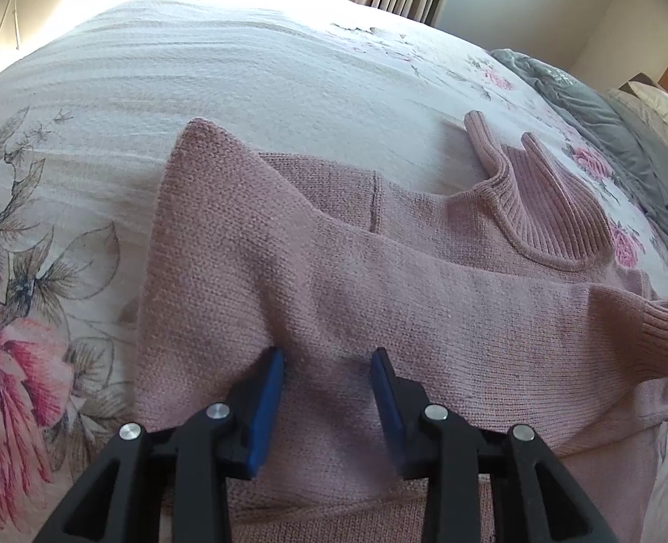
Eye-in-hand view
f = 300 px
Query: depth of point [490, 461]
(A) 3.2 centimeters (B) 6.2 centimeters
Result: B
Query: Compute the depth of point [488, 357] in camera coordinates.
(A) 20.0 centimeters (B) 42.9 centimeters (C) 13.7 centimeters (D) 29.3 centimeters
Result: C
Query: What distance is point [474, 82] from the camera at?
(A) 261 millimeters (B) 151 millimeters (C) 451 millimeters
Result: C
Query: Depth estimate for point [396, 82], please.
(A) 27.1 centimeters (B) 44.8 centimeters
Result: A
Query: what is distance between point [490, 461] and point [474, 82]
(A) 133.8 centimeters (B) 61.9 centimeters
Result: B
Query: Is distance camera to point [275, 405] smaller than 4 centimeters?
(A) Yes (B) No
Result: B
